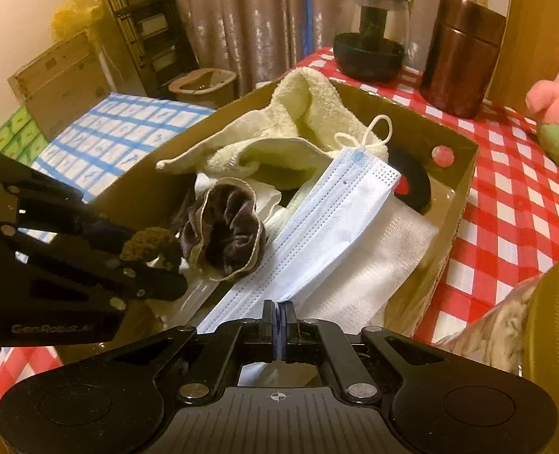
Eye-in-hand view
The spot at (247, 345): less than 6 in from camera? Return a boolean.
True

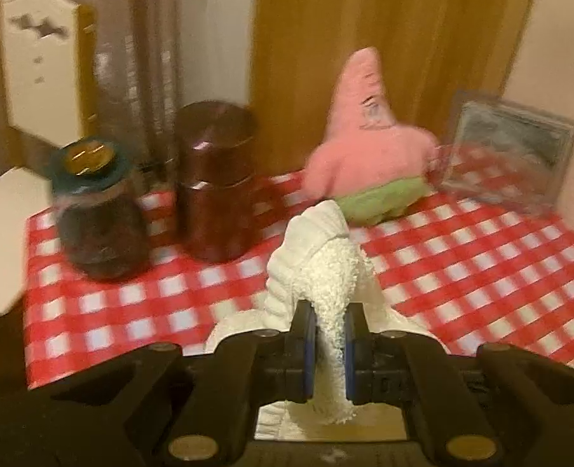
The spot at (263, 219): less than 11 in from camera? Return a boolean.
False

